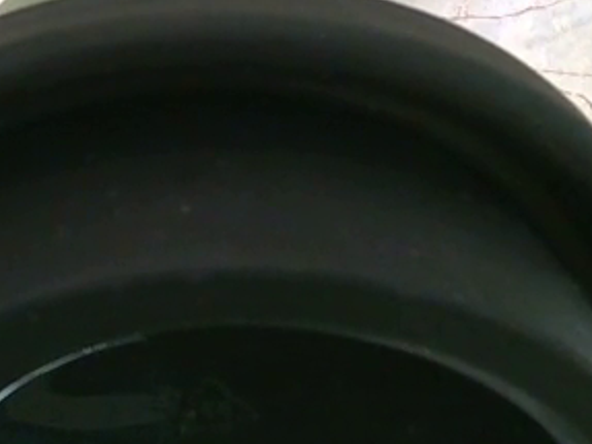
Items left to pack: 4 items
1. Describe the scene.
A dark, rounded object with curved, ring-like edges fills nearly the whole view. A pale surface with thin reddish lines shows in the top right corner. The view is very close up, so it is hard to tell exactly what the object is.
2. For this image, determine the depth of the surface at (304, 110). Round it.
0.06m.
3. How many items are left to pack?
There are 4 items left to pack.
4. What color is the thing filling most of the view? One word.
Black
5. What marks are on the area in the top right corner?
Thin, dark reddish lines
